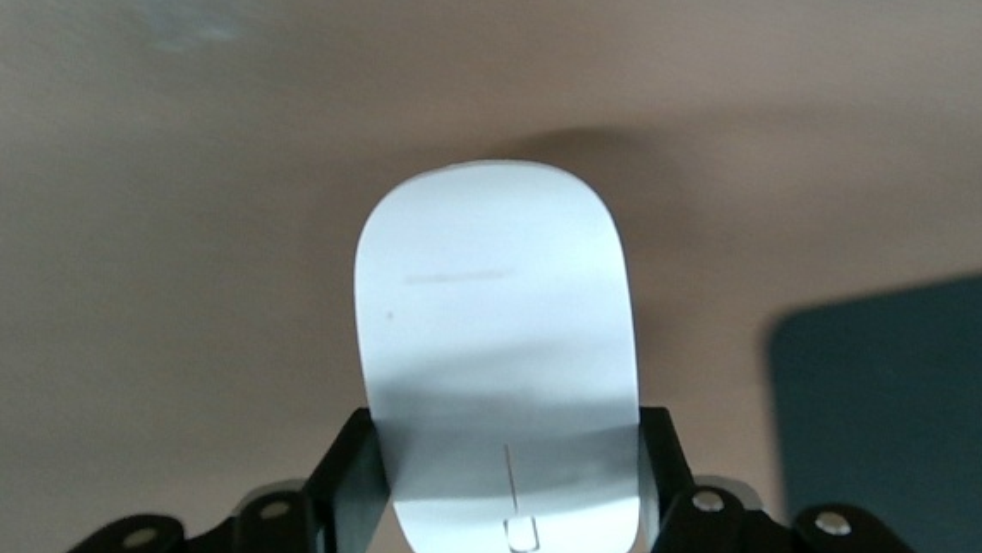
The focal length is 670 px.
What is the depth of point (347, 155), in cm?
16.6
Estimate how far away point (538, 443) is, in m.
0.152
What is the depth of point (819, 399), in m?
0.195
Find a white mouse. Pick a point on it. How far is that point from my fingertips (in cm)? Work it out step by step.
Where the fingertips would meet: pixel (512, 437), depth ≈ 16.4 cm
White mouse: pixel (493, 291), depth ≈ 14.5 cm
Ahead = object depth - fingertip depth = 14.5 - 16.4 = -1.9 cm
Right of the fingertips ≈ -0.3 cm
Down from the fingertips ≈ -3.9 cm
Straight-line distance = √(ahead² + right² + down²) = √((-1.9)² + (-0.3)² + (-3.9)²) = 4.3 cm
